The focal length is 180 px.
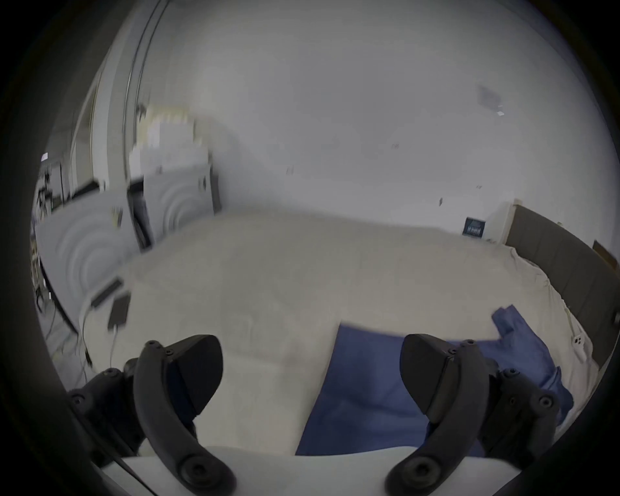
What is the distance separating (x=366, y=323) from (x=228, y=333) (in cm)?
30.8

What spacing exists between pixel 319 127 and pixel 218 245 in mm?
882

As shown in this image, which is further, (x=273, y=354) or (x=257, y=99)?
(x=257, y=99)

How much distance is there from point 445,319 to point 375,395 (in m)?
0.277

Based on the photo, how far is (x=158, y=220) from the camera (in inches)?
31.67

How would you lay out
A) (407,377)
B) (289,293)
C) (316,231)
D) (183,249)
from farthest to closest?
(316,231), (183,249), (289,293), (407,377)

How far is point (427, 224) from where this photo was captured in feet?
3.357

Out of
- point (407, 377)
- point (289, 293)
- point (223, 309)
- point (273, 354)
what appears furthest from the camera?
point (289, 293)

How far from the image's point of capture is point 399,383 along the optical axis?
0.248 m

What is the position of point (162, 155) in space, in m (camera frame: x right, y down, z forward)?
(-0.864, -0.542, 0.761)

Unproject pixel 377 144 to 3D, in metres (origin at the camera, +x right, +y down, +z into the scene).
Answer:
(0.391, -0.606, 0.922)

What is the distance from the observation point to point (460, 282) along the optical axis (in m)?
0.494

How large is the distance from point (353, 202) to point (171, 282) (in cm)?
103.5

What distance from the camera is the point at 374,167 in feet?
3.231

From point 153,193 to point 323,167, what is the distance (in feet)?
3.326

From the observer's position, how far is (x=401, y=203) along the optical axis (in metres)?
1.026

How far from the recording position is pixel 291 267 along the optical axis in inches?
22.94

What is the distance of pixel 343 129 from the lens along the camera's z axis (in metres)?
0.936

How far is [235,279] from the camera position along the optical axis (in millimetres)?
513

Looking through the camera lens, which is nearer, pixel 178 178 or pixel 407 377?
pixel 407 377

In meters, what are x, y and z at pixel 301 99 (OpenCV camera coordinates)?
(-0.057, -0.928, 0.904)

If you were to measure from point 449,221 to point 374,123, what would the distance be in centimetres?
77.1

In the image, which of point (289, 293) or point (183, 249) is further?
point (183, 249)
